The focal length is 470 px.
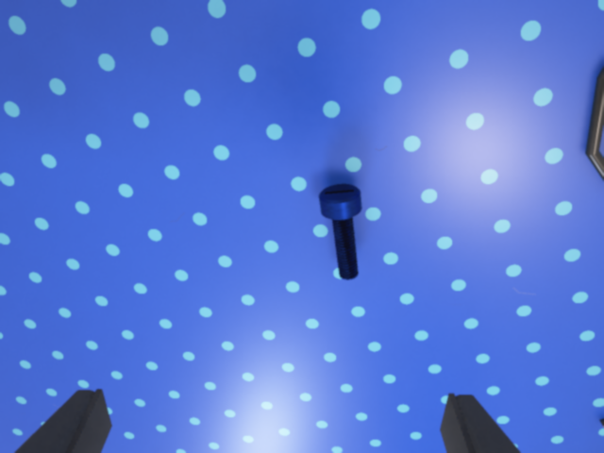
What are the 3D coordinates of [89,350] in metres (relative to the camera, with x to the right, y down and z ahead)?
(-0.106, 0.062, 0.232)

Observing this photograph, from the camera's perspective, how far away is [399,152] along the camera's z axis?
0.165 meters

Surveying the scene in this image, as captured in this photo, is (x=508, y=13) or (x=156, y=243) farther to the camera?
(x=156, y=243)

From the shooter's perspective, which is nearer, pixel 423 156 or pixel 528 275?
pixel 423 156

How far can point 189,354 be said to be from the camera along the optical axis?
0.742ft

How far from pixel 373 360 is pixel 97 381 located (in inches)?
5.64

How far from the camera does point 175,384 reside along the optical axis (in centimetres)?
23.8

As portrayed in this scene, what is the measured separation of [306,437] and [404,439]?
2.03 inches

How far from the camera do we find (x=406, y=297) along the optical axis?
0.197 meters

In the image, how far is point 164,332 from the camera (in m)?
0.220

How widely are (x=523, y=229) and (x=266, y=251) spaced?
10.0cm

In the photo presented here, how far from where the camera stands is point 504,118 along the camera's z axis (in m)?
0.156

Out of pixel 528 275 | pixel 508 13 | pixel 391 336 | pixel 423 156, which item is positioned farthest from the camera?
pixel 391 336

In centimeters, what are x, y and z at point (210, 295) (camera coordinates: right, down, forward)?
(-4.0, 3.1, 20.7)

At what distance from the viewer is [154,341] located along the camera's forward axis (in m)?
0.224

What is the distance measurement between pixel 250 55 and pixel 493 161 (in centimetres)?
9.1

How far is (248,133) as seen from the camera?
0.167 m
